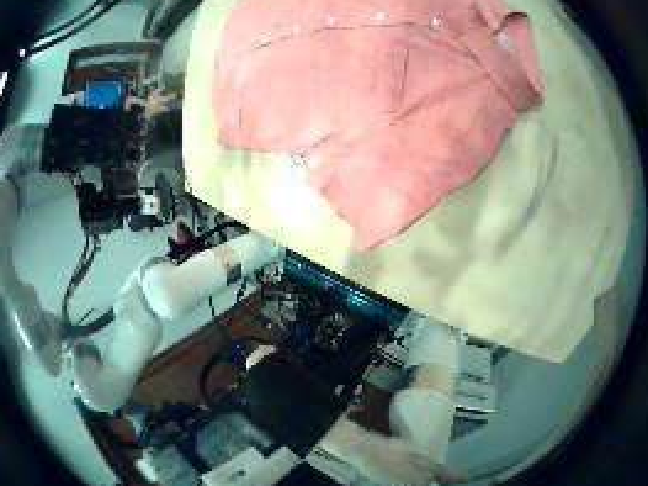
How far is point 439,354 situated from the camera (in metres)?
0.240

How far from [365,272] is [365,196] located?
0.448 ft

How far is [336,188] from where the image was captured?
0.880 feet

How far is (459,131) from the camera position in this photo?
163mm

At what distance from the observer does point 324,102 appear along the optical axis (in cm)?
23.7

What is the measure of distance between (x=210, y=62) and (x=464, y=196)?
656 mm

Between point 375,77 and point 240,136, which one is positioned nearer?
point 375,77

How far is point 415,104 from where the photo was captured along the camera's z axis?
18.2 cm

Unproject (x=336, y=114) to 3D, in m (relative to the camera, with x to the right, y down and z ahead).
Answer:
(0.022, -0.190, 0.239)

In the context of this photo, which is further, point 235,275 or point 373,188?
point 235,275

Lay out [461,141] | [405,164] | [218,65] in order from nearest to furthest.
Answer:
[461,141]
[405,164]
[218,65]

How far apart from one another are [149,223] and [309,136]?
7.032ft

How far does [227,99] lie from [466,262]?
1.867 ft

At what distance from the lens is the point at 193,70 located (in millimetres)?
340

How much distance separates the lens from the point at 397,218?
0.235 metres

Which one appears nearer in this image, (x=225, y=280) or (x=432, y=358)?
(x=432, y=358)

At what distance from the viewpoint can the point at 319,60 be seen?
0.673ft

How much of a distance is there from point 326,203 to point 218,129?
0.359 m

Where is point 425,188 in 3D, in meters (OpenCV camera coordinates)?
(0.129, -0.065, 0.213)

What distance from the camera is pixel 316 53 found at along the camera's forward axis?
20.0 centimetres

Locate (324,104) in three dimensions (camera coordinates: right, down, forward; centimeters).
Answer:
(0.5, -21.1, 23.9)

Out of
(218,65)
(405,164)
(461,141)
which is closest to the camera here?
(461,141)

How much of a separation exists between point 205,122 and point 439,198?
0.589 metres
